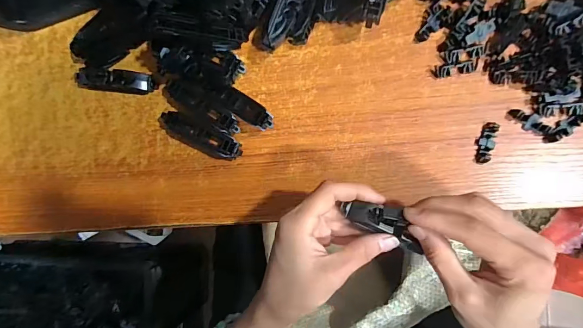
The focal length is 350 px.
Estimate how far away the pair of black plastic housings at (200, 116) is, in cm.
33.4
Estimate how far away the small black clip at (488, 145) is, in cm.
30.4
